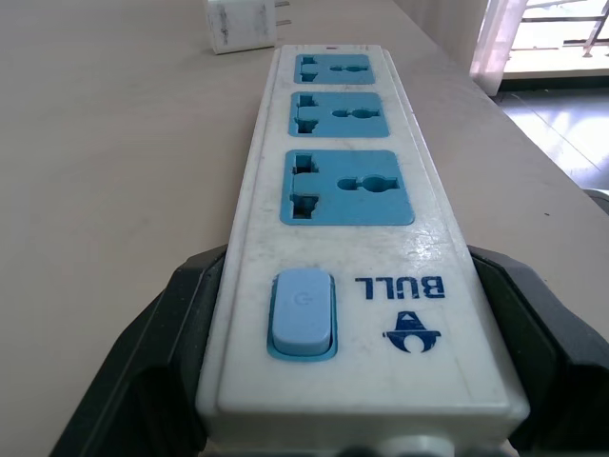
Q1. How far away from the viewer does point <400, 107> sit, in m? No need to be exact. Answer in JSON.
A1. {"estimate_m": 0.14}

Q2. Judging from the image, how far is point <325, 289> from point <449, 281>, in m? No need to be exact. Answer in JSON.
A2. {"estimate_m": 0.03}

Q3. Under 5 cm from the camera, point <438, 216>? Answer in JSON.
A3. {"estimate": false}

